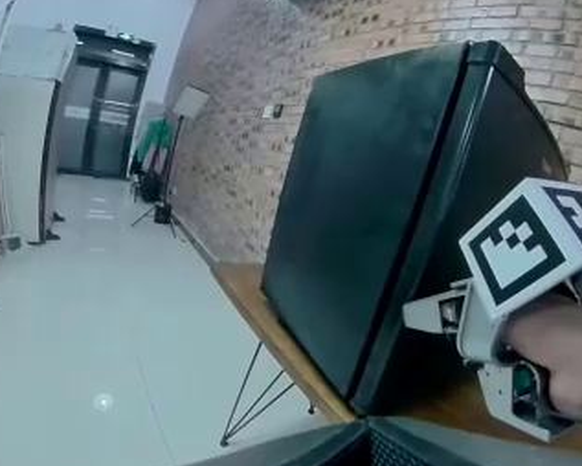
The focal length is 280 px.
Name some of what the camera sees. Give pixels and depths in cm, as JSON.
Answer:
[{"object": "fridge", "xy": [371, 237], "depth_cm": 32.3}]

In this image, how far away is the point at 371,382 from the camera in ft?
0.973

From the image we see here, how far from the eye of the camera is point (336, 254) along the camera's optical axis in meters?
0.382

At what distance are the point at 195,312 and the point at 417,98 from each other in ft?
6.238

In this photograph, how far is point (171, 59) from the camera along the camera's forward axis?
4800 mm

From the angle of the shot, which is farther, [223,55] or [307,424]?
[223,55]

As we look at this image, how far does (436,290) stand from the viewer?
0.893ft

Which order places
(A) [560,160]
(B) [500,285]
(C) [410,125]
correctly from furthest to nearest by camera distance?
(A) [560,160], (C) [410,125], (B) [500,285]

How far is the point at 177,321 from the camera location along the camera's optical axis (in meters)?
1.714

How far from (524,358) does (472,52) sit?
0.297 metres

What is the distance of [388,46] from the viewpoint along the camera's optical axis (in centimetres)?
118.5

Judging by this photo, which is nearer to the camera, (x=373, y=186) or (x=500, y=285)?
(x=500, y=285)

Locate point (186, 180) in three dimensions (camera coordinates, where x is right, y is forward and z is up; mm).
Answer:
(-1363, 3667, 686)

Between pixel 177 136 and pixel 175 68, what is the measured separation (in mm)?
1968

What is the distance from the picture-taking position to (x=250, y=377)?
1.308 metres

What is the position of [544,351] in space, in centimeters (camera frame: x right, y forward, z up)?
(14.4, 10.7, -6.6)

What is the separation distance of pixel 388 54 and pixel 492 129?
4.033 ft

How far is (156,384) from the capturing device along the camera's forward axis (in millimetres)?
1179
